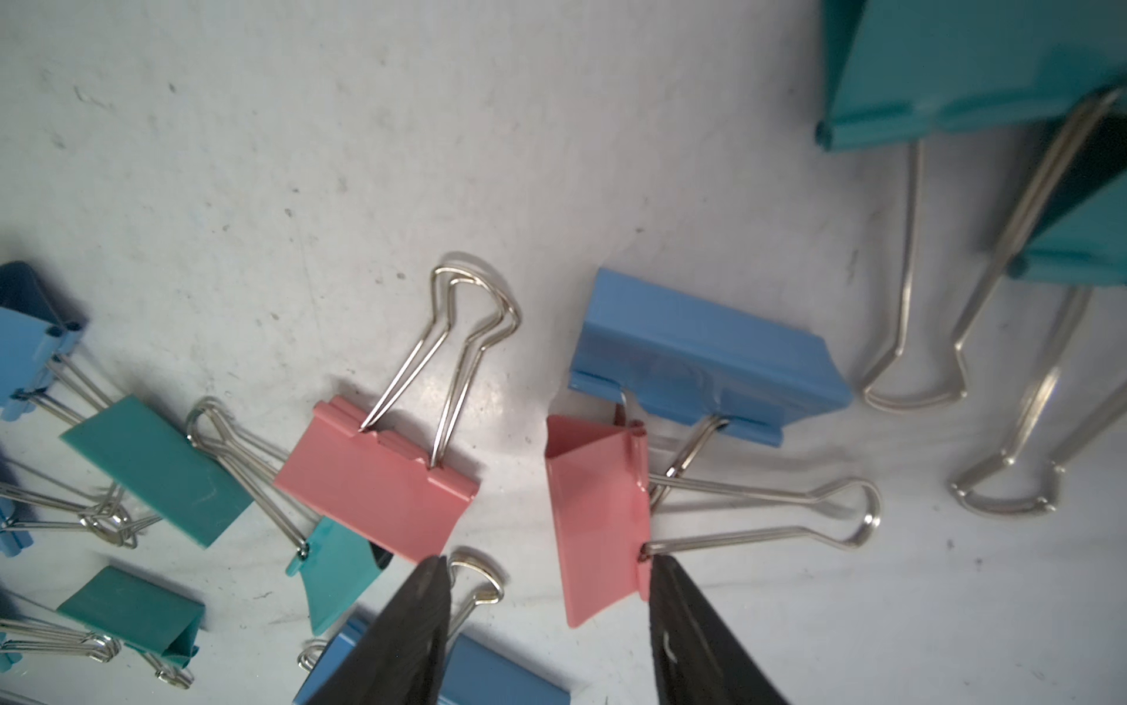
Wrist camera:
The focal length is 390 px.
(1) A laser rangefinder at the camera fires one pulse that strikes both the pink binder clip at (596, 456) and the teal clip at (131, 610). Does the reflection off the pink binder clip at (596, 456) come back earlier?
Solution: yes
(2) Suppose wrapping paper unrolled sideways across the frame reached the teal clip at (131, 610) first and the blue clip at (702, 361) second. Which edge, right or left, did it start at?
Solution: left
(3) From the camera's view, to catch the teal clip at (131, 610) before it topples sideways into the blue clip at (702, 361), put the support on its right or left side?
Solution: right
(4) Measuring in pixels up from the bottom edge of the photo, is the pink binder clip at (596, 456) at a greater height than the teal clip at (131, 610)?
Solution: yes
